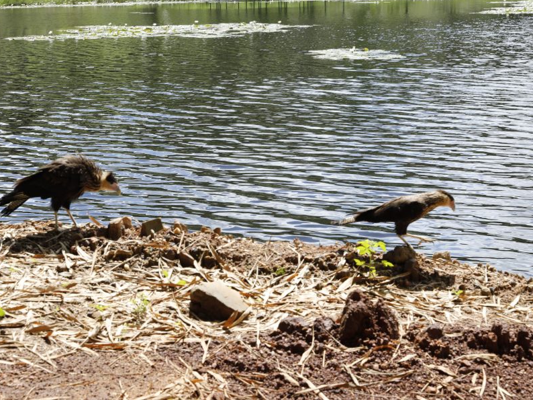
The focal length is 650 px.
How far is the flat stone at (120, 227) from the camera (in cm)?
828.9
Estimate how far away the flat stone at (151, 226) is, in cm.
843.0
